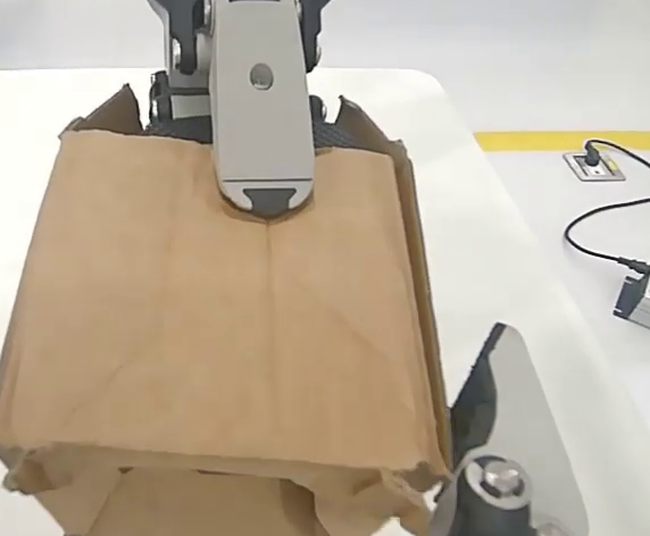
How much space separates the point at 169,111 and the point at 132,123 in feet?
0.037

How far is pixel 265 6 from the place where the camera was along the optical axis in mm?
126

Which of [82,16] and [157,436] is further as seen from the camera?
[82,16]

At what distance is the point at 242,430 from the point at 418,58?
2.170m

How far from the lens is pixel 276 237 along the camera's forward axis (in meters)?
0.118

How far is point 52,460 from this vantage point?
8.6 cm

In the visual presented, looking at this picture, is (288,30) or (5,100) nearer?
(288,30)

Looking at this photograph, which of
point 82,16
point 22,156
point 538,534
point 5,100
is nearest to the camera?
point 538,534

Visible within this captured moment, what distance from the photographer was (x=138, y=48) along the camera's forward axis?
2.024 metres

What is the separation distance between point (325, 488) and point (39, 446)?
0.171ft

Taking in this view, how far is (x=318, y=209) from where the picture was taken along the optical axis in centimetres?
12.5

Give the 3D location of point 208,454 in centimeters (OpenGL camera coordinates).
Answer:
(-1.9, -3.1, -8.8)

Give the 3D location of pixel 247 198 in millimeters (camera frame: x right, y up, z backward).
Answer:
(-17, 15, -118)

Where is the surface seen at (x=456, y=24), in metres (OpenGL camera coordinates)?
(0.505, 0.954, -2.321)

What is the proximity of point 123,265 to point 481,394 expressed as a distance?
0.240 ft

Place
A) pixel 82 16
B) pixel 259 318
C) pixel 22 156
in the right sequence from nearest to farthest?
1. pixel 259 318
2. pixel 22 156
3. pixel 82 16

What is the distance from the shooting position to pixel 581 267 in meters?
1.336

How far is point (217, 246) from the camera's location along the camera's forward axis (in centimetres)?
11.3

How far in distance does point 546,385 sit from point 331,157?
232 millimetres

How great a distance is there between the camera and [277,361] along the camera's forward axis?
0.101 m

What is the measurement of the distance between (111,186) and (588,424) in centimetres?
27.6

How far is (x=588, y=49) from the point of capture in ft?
7.158

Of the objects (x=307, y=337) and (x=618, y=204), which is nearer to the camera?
(x=307, y=337)
